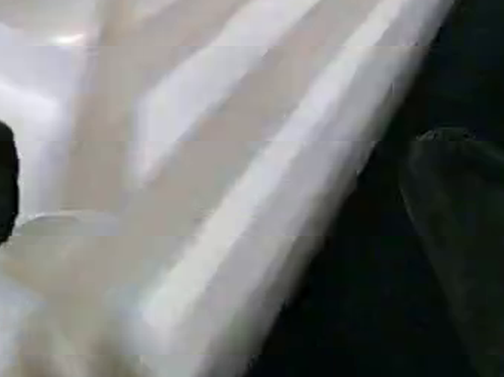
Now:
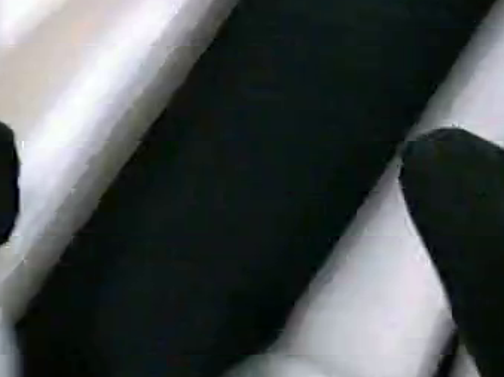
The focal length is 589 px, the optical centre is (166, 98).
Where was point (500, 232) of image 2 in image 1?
on the gripper
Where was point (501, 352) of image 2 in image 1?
on the gripper
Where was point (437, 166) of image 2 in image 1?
on the gripper
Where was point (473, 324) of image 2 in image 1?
on the gripper
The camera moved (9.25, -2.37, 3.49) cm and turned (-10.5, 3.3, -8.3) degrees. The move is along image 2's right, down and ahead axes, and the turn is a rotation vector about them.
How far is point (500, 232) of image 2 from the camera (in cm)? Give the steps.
Same point in image 1: it moves with the camera, so can't triangulate
Depth by eye ≈ 7.2 cm
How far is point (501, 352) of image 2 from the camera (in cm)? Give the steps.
Same point in image 1: it moves with the camera, so can't triangulate
Depth by eye ≈ 7.2 cm
